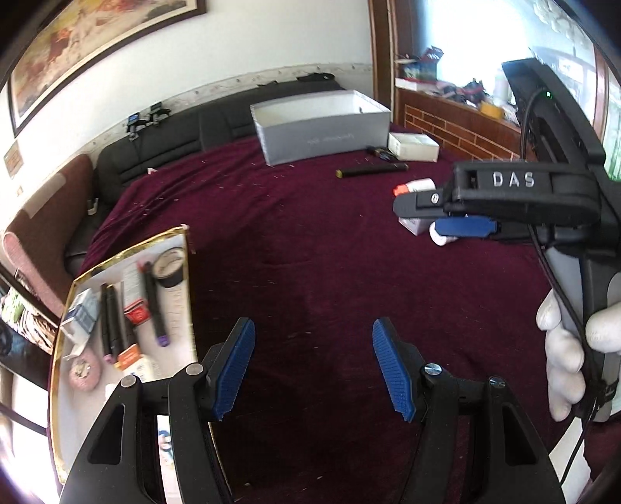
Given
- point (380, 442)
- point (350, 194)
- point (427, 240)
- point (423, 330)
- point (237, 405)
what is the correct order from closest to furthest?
1. point (380, 442)
2. point (237, 405)
3. point (423, 330)
4. point (427, 240)
5. point (350, 194)

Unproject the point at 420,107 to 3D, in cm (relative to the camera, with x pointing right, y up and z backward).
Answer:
(60.9, 86.6, -102.0)

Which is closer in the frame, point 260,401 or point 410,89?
point 260,401

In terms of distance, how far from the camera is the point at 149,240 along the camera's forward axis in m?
0.28

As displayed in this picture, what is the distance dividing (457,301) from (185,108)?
5.823 feet

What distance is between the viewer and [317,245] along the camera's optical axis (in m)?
0.30

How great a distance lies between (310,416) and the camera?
6.37 inches

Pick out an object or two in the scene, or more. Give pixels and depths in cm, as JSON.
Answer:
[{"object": "tray", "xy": [186, 271], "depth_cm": 22.7}]

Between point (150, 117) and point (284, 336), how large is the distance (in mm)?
1643

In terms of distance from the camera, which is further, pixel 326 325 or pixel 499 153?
pixel 499 153

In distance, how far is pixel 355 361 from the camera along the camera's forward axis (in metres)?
0.19

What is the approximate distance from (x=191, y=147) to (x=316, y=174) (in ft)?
3.87

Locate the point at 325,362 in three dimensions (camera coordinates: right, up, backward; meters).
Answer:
(0.012, -0.086, -0.194)

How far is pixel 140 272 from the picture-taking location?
0.26 meters

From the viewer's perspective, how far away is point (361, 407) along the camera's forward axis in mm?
163

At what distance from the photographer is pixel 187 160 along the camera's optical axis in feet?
1.94

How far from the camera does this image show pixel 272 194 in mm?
391

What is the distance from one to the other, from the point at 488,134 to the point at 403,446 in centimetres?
112.2
